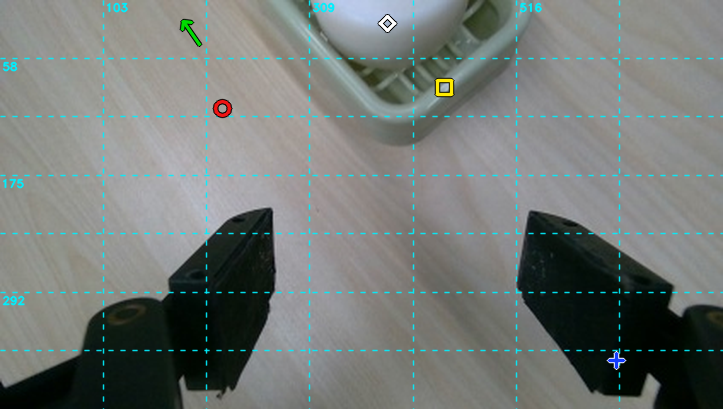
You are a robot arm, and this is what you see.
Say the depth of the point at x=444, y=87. 0.152 m
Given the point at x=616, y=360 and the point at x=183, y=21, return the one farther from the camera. the point at x=183, y=21
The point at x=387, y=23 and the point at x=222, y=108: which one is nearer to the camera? the point at x=387, y=23
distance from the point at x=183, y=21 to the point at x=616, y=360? 0.233 m
